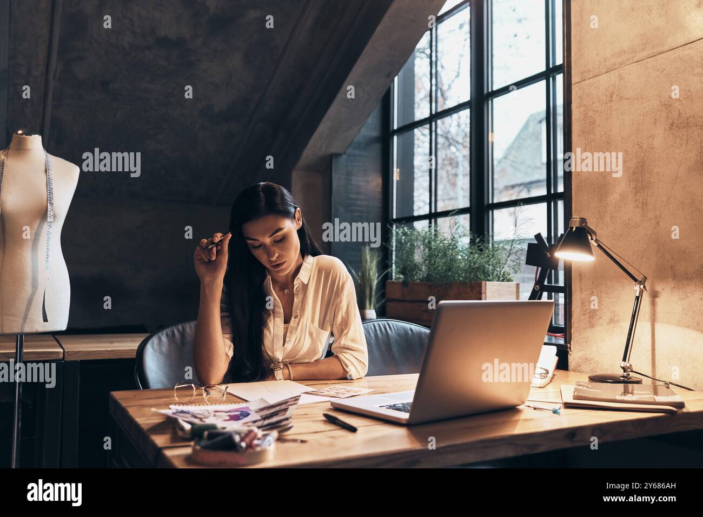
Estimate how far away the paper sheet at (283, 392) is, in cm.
164.5
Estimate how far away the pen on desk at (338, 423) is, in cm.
125.6
